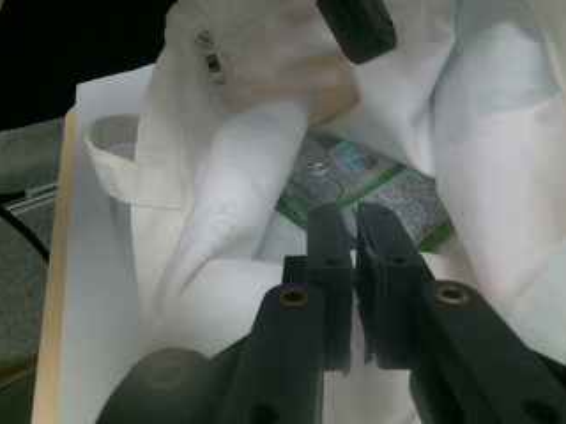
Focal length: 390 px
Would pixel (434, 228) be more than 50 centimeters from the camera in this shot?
No.
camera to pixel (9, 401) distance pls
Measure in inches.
About 12.7 inches from the camera.
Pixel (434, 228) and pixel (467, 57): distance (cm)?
It comes to 9.9 centimeters.
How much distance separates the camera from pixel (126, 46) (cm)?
Looks like 115.9 centimeters.
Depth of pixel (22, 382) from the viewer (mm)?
It's roughly 345 millimeters from the lens.
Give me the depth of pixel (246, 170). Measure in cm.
Roughly 23.0 centimeters from the viewpoint.
